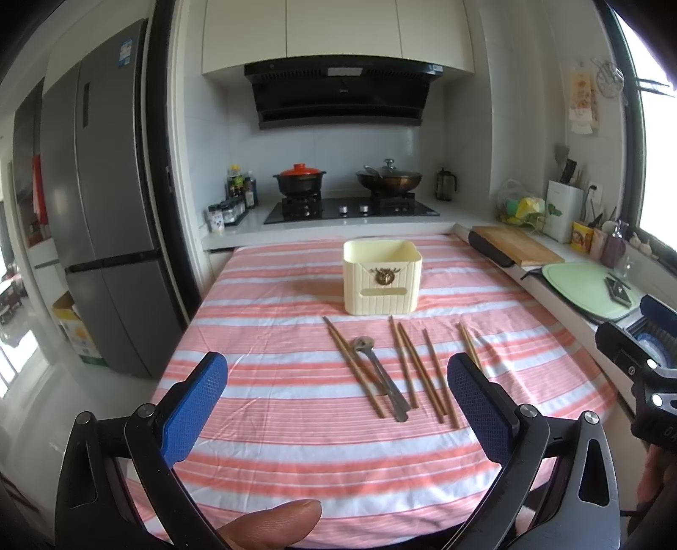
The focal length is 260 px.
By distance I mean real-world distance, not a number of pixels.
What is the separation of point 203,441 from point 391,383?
0.300 metres

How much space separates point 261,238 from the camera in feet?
3.086

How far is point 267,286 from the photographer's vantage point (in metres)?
0.680

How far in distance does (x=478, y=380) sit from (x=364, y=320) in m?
0.460

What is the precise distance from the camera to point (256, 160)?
131.6 centimetres

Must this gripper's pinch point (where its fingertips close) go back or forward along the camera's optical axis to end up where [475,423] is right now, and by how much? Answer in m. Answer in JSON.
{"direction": "back", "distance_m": 0.052}

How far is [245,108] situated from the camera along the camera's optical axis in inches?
45.78

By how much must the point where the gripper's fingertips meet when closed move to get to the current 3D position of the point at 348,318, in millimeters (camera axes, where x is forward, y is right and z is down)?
(419, 25, 46)

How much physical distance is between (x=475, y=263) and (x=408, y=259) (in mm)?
335

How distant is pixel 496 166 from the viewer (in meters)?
0.942

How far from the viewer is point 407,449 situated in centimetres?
28.0

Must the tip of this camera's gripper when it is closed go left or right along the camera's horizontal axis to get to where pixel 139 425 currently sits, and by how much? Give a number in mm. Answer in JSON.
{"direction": "left", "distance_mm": 62}

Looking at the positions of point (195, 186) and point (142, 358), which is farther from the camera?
point (142, 358)

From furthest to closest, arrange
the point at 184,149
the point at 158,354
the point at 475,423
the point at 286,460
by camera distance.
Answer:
1. the point at 158,354
2. the point at 184,149
3. the point at 286,460
4. the point at 475,423

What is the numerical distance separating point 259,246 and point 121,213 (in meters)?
0.629

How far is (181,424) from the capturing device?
0.220ft

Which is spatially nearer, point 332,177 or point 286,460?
point 286,460

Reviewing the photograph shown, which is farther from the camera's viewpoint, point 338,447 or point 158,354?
point 158,354

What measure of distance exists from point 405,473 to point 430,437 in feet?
0.219

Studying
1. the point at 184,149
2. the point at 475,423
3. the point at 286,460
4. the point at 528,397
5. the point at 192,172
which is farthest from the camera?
the point at 192,172

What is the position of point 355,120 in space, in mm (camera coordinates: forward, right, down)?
(1191, 102, -839)

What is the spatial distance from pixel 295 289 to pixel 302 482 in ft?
1.554

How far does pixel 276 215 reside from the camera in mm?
1123

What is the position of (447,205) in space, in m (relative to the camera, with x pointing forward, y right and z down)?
(1.262, 0.588, -0.398)

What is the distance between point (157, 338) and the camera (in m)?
1.052

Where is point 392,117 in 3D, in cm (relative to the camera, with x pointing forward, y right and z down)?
(118.2, 30.3, -87.2)

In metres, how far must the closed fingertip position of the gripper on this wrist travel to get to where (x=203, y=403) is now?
0.071
